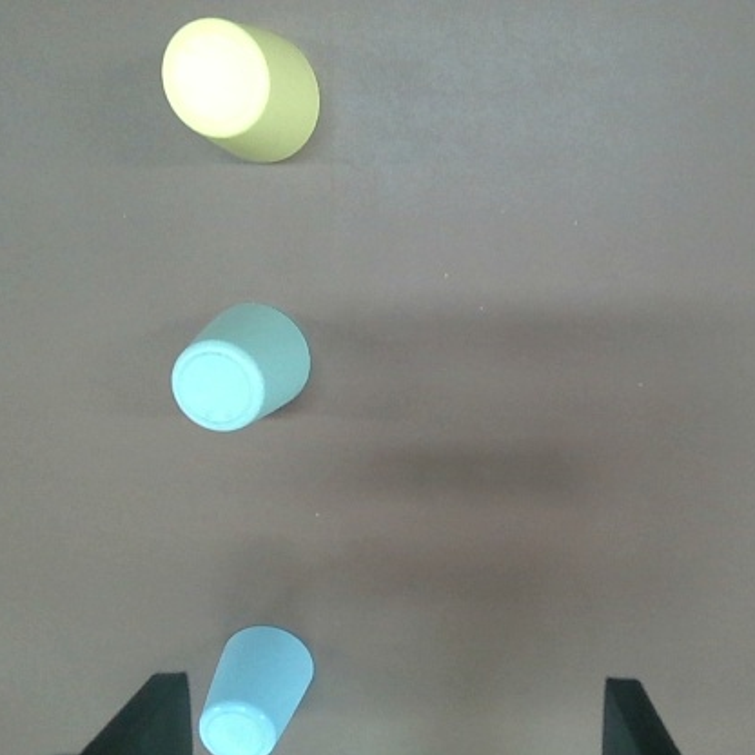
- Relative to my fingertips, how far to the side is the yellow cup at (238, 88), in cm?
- 9.7 cm to the left
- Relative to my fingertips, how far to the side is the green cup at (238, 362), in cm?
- 11.0 cm to the left
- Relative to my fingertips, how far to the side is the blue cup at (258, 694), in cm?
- 12.5 cm to the left
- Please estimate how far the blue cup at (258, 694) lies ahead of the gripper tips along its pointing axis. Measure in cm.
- 32.6 cm
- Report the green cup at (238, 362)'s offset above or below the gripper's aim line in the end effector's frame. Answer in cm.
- 7.5 cm up
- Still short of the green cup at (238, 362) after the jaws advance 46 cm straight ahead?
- no
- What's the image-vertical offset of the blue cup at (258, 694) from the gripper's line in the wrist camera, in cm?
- 16.4 cm down
